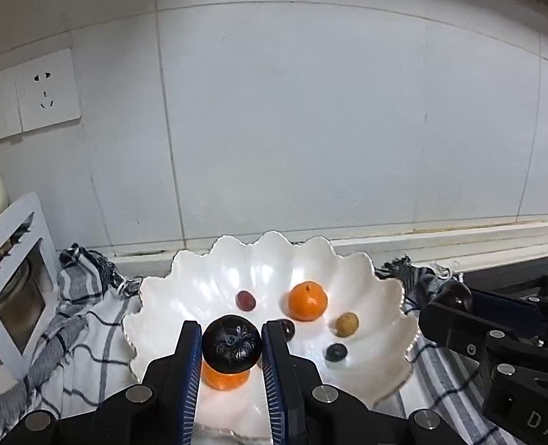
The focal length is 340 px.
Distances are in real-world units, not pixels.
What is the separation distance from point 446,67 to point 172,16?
354 mm

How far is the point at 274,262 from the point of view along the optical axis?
1.417 ft

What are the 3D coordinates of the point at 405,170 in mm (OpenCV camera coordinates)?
(187, -75, 448)

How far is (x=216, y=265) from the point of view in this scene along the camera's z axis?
410mm

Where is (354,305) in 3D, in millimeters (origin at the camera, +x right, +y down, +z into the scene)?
(96, 95, 382)

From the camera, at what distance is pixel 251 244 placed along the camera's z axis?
1.424 ft

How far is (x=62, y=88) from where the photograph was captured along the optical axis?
0.323 meters

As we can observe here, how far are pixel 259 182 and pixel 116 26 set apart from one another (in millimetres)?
263

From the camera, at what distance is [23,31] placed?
27.8cm

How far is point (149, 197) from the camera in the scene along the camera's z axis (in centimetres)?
41.1

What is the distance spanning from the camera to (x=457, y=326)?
0.132 m

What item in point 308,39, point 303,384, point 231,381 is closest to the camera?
point 303,384

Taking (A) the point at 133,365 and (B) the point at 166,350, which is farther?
(B) the point at 166,350

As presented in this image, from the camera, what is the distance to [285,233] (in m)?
0.465

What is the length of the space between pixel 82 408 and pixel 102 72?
37.0 centimetres

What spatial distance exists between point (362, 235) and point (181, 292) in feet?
0.885

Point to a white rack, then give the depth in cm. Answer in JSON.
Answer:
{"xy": [4, 272], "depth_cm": 26.6}

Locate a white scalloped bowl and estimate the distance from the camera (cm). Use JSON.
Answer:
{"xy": [378, 294], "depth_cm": 36.1}

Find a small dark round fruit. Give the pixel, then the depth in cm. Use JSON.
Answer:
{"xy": [232, 350], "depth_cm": 11.3}

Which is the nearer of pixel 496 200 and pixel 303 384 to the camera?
pixel 303 384
